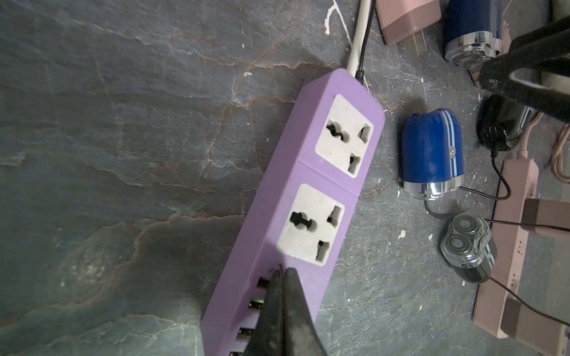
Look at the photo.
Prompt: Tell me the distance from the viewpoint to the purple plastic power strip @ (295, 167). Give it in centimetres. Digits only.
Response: 9.8

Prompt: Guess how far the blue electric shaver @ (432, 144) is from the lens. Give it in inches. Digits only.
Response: 6.3

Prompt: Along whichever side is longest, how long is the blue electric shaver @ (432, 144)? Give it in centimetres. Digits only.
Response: 6.8

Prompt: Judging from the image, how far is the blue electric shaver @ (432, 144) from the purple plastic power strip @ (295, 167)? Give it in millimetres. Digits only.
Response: 130

